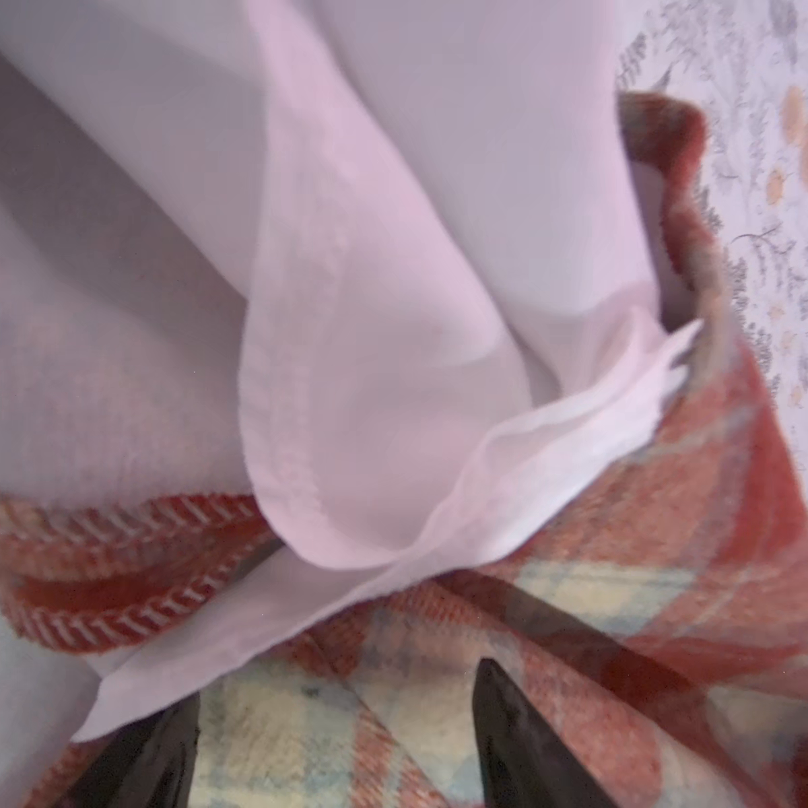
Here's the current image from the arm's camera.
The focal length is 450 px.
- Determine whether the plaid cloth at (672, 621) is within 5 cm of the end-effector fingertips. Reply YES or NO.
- NO
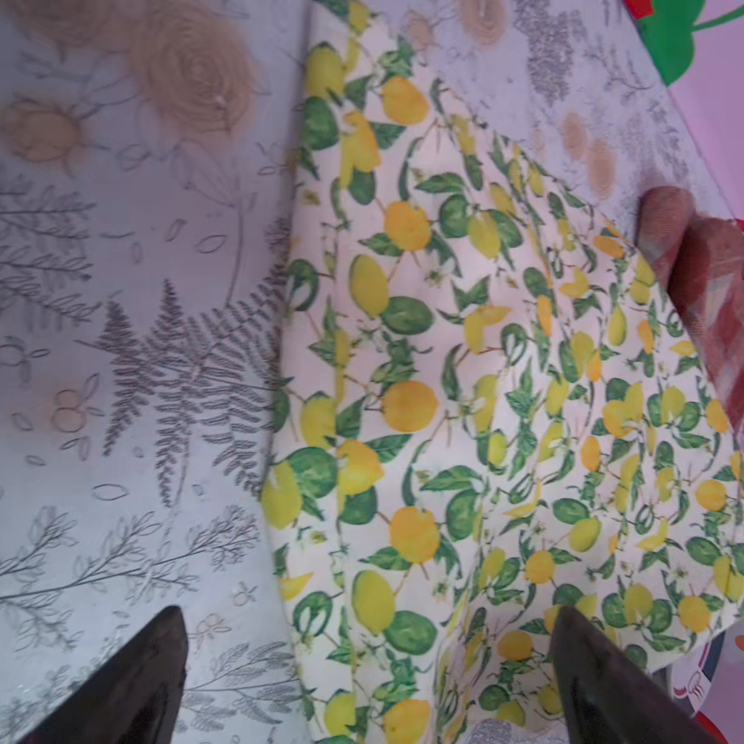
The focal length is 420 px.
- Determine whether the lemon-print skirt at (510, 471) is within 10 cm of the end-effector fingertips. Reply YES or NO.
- NO
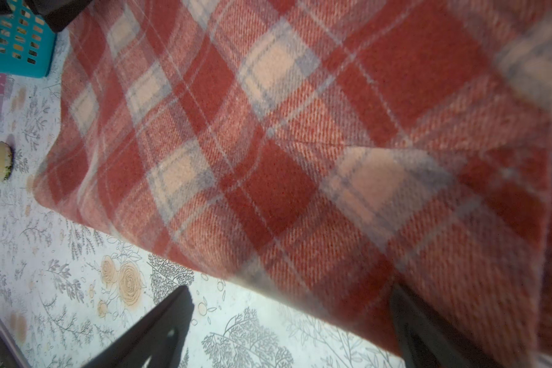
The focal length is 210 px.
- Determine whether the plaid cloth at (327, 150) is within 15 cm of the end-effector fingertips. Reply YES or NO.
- YES
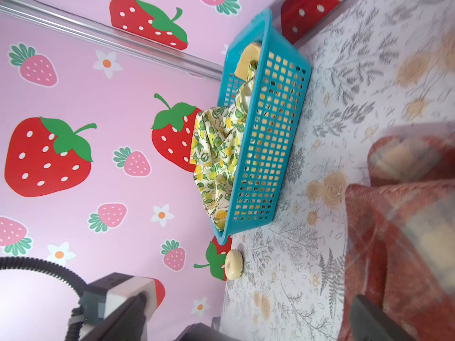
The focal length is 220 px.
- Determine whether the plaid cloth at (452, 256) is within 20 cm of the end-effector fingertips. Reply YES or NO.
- YES
